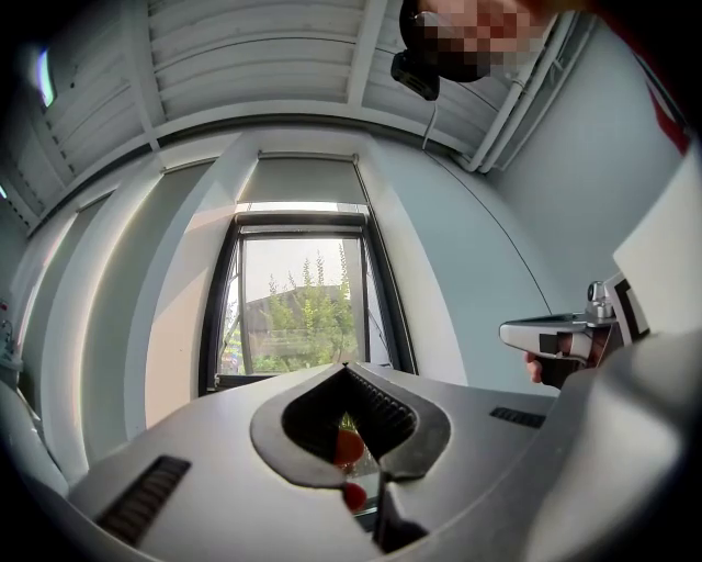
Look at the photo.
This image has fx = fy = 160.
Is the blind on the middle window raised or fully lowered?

It is raised most of the way, leaving the glass uncovered.

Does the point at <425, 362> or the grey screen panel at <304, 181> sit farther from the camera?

the grey screen panel at <304, 181>

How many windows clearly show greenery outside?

One window clearly shows greenery outside.

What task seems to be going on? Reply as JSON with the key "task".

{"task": "a person working with hand-held grippers, with red items seen past the jaws"}

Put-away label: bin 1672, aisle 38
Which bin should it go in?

Bin 1672

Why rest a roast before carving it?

Resting lets the juices settle so the meat stays moister when cut.

